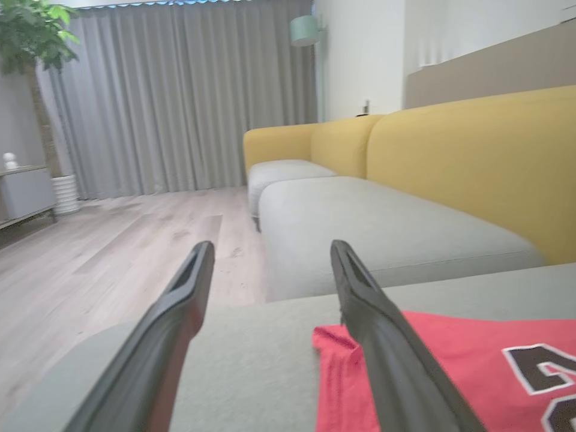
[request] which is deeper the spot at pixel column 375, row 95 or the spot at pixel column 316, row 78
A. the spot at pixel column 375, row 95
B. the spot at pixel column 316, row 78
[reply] B
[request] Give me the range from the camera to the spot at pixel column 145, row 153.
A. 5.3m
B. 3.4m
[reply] B
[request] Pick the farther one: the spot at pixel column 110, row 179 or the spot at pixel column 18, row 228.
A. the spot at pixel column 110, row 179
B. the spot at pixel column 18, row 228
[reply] A
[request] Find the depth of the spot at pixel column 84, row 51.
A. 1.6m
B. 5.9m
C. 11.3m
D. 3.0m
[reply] D
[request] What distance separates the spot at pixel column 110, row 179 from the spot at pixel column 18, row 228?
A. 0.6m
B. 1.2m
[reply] B
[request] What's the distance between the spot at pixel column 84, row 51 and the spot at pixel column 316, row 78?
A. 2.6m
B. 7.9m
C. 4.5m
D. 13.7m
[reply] A
